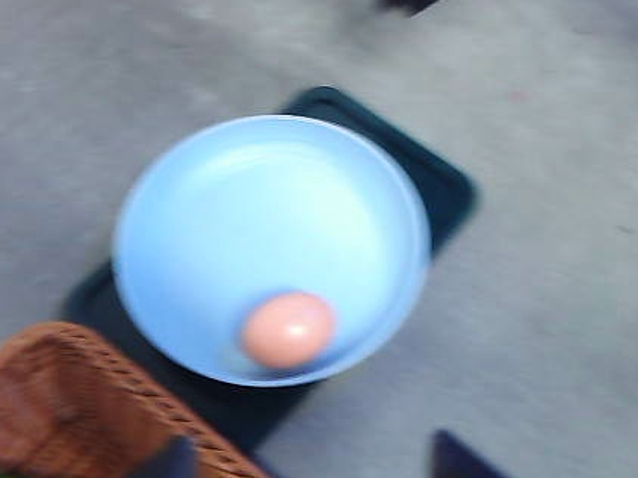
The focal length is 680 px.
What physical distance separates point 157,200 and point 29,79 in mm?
189

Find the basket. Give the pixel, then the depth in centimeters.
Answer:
(105,407), 39.3 centimeters

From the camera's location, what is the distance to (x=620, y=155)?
0.521 m

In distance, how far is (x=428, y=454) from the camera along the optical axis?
410 mm

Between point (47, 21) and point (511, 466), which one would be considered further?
point (47, 21)

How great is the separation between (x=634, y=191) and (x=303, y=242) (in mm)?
244

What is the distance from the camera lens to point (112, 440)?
0.406 m

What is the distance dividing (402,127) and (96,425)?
1.019 ft

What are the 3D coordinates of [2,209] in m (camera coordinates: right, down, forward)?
(-0.233, -0.021, 0.512)

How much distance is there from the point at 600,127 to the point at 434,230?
0.162 m

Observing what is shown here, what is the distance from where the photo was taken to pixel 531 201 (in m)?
0.502

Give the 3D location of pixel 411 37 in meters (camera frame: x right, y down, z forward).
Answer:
(0.078, -0.169, 0.590)

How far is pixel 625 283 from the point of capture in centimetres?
46.6

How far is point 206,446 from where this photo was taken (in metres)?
0.354

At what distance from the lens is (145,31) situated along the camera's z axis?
1.977 feet

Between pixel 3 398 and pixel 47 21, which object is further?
pixel 47 21

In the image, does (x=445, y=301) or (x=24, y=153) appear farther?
(x=24, y=153)

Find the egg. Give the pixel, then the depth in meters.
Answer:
[289,329], 0.410 meters

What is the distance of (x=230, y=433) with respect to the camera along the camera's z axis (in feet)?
1.371
